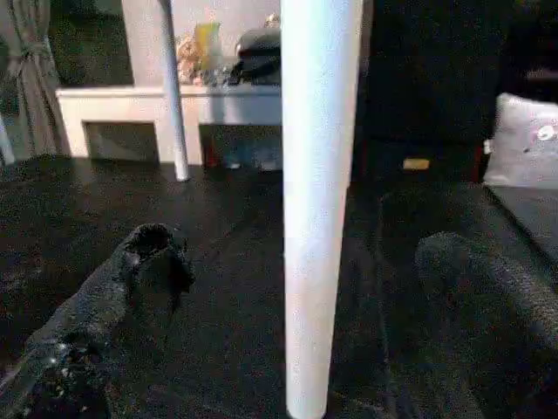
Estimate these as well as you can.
Q1. Tell me: the spot at pixel column 280, row 296 or the spot at pixel column 173, row 350, which is nearer the camera?
A1. spot at pixel column 173, row 350

Q2. Depth-wise, which is further back, the spot at pixel column 466, row 403 or the spot at pixel column 178, row 331?
A2. spot at pixel column 178, row 331

Q3. Report the point-to-point distance between the spot at pixel column 273, row 276 and the spot at pixel column 280, row 296. Use cm. Leave out the unit.
A3. 4.3

Q4. How far does the camera sit from the spot at pixel column 281, row 357? Use cm. Leave out the unit.
A4. 29.5

